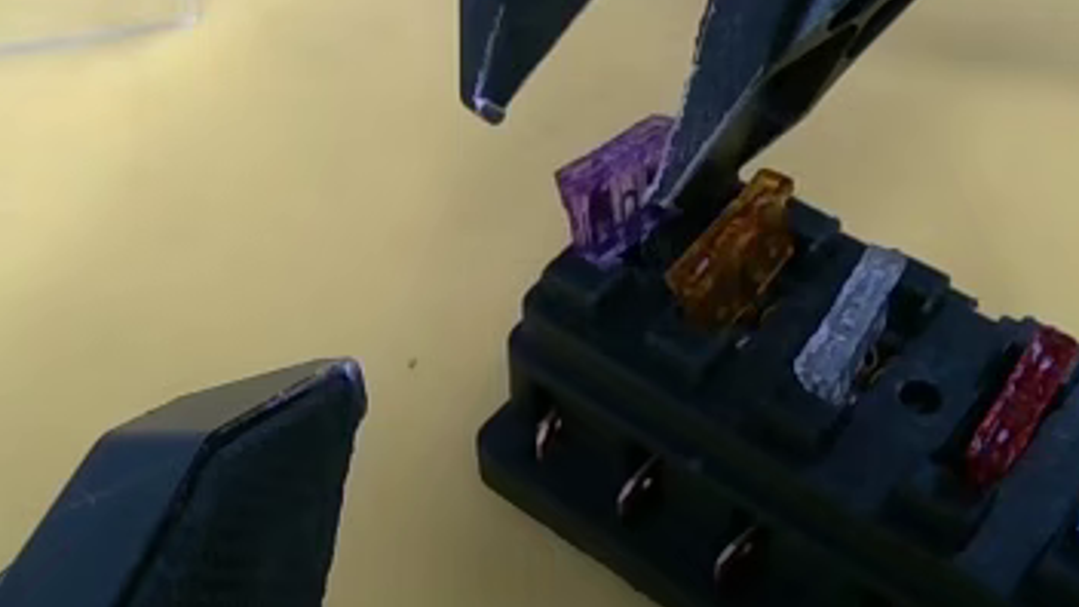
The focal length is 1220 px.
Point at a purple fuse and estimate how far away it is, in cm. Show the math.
Pixel: (611, 191)
Edges: (602, 148), (647, 225)
Size in the image = sqrt((647 - 602)**2 + (225 - 148)**2) = 89 px
Actual size ~ 1.0 cm
Distance = focal length * actual size / size in the image = 1220 * 1.0 / 89 = 13.7 cm
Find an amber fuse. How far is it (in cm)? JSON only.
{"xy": [731, 246], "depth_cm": 13.2}
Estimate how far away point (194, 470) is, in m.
0.073
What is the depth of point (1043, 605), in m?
0.116
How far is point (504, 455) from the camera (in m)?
0.150
